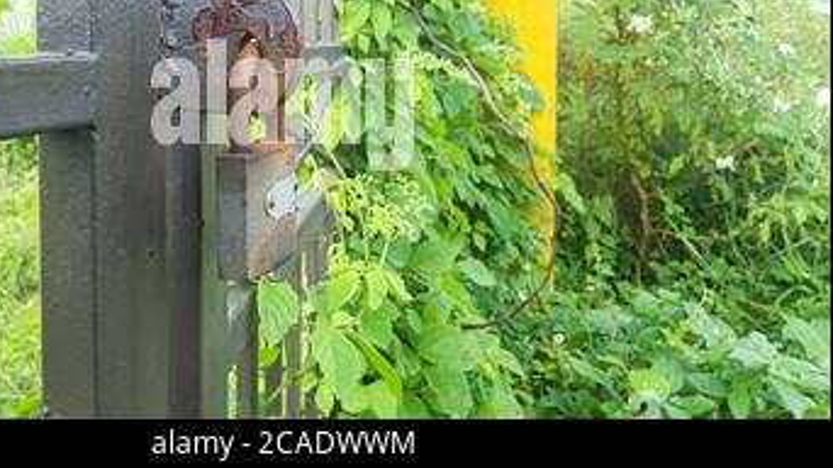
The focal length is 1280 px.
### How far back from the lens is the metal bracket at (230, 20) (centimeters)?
49.8 centimeters

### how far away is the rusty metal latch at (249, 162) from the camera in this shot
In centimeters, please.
50.3 centimeters

